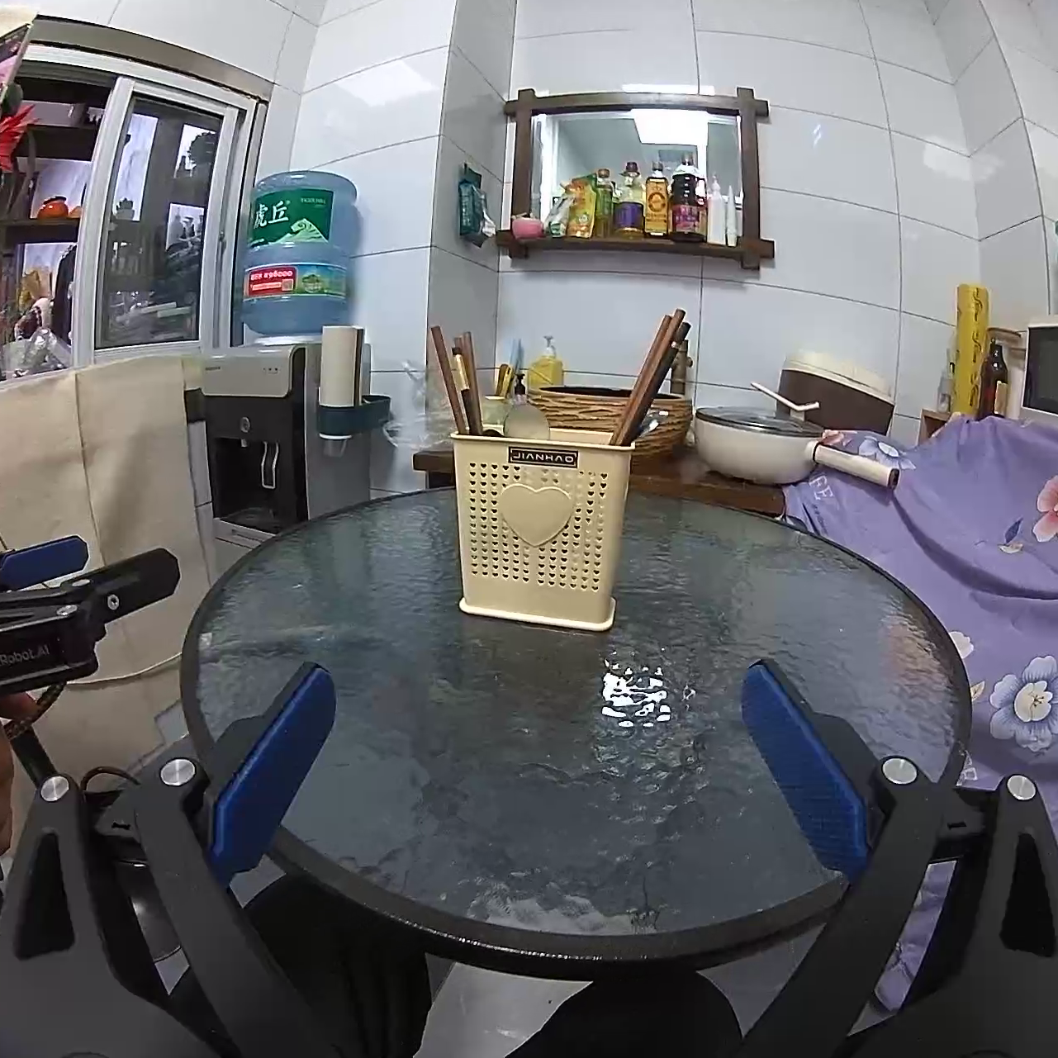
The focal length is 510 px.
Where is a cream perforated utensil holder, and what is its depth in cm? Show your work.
Position in the image: (543, 530)
Edges: (458, 516), (620, 533)
Size in the image = √((620 - 458)² + (533 - 516)²) = 163 px
Real size ≈ 13.1 cm
Distance = focal length · real size / size in the image = 510 · 13.1 / 163 = 41.0 cm
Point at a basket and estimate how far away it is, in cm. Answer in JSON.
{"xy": [603, 415], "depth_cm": 99.7}
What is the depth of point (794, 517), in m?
0.880
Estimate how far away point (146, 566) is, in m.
0.146
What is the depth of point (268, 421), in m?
0.959
